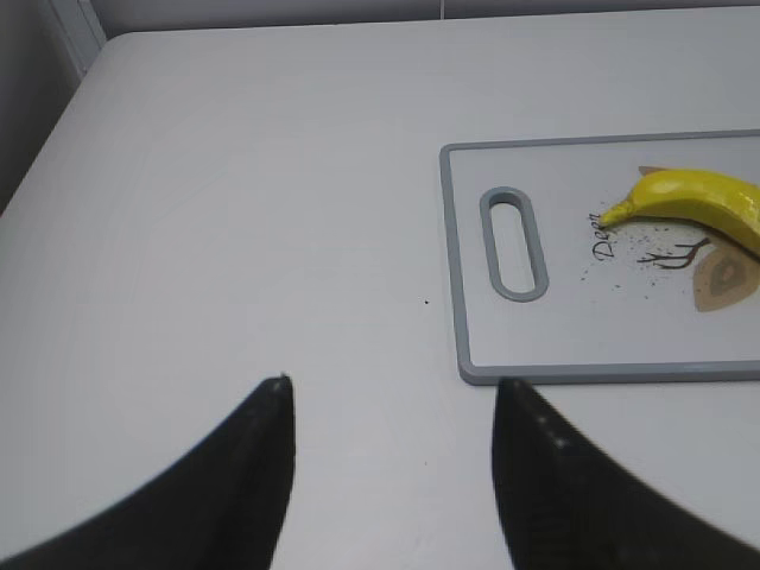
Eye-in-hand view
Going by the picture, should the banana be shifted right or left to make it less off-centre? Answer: left
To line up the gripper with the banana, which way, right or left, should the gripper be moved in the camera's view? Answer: right
